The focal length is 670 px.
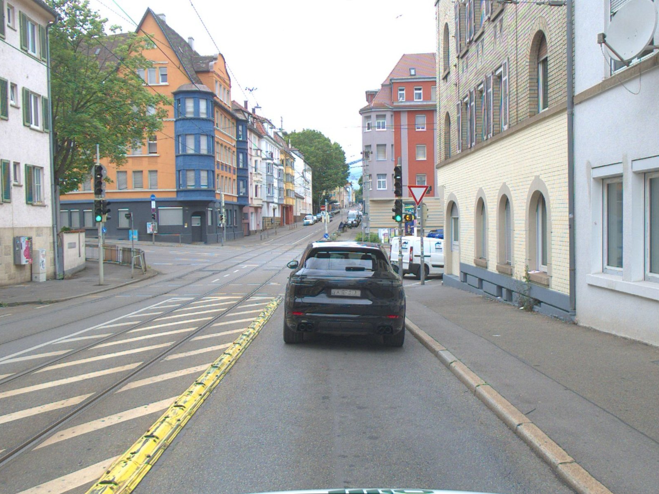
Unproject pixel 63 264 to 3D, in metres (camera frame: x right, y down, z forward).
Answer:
(-12.28, 0.76, 31.03)

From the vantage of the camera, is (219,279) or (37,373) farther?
(219,279)

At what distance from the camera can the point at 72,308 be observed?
1757cm

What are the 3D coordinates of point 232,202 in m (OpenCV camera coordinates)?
(-11.52, -5.01, 79.32)

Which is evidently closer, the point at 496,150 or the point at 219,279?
the point at 496,150

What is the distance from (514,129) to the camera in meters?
15.9

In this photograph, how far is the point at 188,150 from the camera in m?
65.9

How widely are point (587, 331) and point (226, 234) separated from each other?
67.6 meters

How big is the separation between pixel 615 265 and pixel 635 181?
1714mm

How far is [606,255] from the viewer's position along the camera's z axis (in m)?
11.0

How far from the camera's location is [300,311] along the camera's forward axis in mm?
10003

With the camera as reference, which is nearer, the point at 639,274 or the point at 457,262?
the point at 639,274

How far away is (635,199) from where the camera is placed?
9762 mm

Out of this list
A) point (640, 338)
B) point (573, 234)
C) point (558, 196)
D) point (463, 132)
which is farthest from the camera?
point (463, 132)

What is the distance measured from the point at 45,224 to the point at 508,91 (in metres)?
20.7

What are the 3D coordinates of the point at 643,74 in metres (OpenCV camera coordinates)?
(4.48, -2.34, 9.35)

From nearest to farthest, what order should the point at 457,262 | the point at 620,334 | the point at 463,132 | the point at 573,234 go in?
the point at 620,334
the point at 573,234
the point at 463,132
the point at 457,262

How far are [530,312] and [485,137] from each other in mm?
6483

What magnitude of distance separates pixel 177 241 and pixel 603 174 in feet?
195

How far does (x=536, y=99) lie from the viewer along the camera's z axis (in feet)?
48.3

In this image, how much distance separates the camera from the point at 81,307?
17790 millimetres

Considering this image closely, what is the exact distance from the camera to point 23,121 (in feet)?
87.2

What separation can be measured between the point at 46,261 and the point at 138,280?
3.74 meters
